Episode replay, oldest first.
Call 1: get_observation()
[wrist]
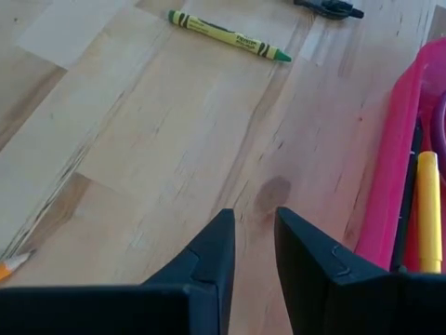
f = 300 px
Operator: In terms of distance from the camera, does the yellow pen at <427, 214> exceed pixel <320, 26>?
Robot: No
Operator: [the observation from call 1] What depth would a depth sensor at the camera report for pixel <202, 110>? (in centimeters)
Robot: 19.5 cm
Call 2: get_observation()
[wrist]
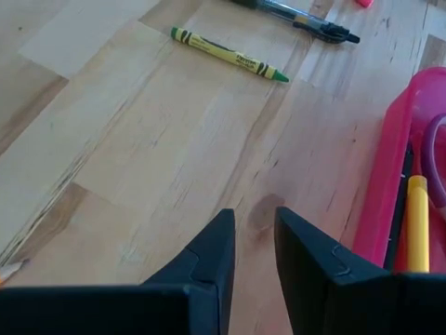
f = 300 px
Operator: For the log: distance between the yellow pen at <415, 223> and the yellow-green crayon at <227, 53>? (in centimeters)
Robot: 16.6 cm
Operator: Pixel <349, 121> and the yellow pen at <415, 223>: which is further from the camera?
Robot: Pixel <349, 121>
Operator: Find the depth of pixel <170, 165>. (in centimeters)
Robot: 18.6 cm
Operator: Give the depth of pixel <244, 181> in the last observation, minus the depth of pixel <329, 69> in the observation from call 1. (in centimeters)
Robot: -2.9 cm
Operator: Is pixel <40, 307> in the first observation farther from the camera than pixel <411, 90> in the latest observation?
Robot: No
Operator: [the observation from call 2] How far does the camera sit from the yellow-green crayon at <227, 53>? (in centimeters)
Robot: 21.7 cm
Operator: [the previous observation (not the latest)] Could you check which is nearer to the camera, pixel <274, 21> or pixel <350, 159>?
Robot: Pixel <350, 159>
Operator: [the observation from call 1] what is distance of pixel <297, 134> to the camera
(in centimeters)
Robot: 19.6 cm
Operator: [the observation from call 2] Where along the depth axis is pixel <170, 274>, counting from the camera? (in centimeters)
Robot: 6.1 cm
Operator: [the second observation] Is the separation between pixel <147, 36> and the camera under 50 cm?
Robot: Yes
